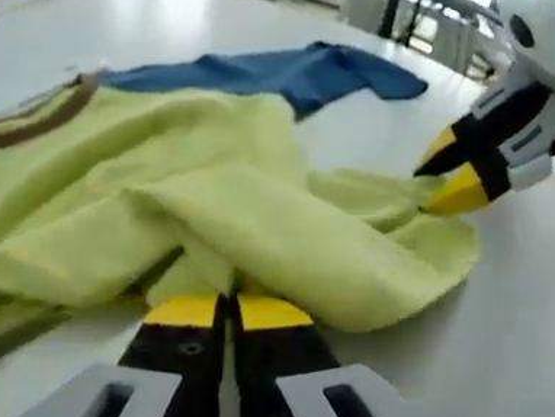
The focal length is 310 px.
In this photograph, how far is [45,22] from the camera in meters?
0.375

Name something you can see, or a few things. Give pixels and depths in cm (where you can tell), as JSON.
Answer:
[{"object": "brown collar", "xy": [32, 112], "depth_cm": 19.5}, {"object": "white table", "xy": [533, 301]}, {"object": "blue sleeve", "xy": [286, 76], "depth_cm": 29.1}]

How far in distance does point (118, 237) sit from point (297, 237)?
8.3 centimetres

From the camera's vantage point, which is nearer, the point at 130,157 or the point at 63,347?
the point at 63,347

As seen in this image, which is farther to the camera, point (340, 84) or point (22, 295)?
point (340, 84)

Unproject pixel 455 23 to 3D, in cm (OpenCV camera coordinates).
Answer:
(140.0, -125.9, 170.7)

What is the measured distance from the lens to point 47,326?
0.105 meters

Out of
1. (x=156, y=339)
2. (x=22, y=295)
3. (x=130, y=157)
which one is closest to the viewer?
(x=156, y=339)

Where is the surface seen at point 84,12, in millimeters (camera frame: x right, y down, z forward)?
(-363, -374, 419)

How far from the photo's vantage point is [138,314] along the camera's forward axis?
124 millimetres

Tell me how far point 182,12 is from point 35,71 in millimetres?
296

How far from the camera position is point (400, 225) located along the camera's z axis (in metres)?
0.183

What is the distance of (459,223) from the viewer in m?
0.186

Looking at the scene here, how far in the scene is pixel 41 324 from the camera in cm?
10.4

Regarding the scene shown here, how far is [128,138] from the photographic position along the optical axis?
7.53 inches

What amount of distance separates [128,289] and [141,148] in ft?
0.340

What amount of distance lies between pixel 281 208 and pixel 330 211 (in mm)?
25

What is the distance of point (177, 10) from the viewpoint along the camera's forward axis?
449 mm
